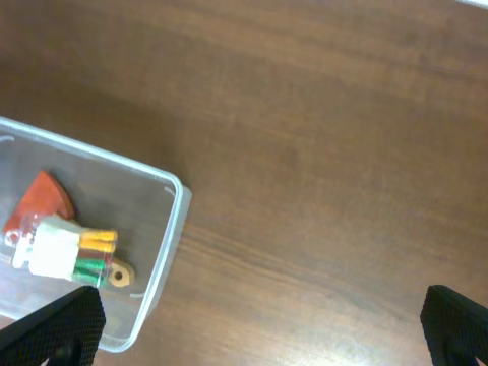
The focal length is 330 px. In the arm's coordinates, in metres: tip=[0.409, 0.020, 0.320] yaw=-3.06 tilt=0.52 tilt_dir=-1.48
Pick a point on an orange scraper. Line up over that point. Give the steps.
Orange scraper: pixel (44, 201)
Spot straight below the gripper: (259, 232)
Error right in the image ≈ -0.277 m
Error up in the image ≈ 0.037 m
Image right, in the arm's axes = (cos(yaw), sin(yaw)) = (cos(-3.06), sin(-3.06)) = (-0.997, -0.082)
Image up, in the arm's axes = (-sin(yaw), cos(yaw)) = (0.082, -0.997)
Move = error right × image right + error up × image up = -0.277 × (-0.997, -0.082) + 0.037 × (0.082, -0.997) = (0.279, -0.014) m
Goal = tip + move = (0.409, 0.020) + (0.279, -0.014) = (0.688, 0.006) m
Distance to move = √(0.279² + (-0.014)²) = 0.279 m
Lined up before moving (within 0.02 m)? 0.279 ≥ 0.02, so no
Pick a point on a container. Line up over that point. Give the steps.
Container: pixel (130, 197)
Spot straight below the gripper: (259, 232)
Error right in the image ≈ -0.168 m
Error up in the image ≈ 0.044 m
Image right, in the arm's axes = (cos(yaw), sin(yaw)) = (cos(-3.06), sin(-3.06)) = (-0.997, -0.082)
Image up, in the arm's axes = (-sin(yaw), cos(yaw)) = (0.082, -0.997)
Move = error right × image right + error up × image up = -0.168 × (-0.997, -0.082) + 0.044 × (0.082, -0.997) = (0.171, -0.030) m
Goal = tip + move = (0.409, 0.020) + (0.171, -0.030) = (0.580, -0.010) m
Distance to move = √(0.171² + (-0.030)²) = 0.174 m
Lined up before moving (within 0.02 m)? 0.174 ≥ 0.02, so no
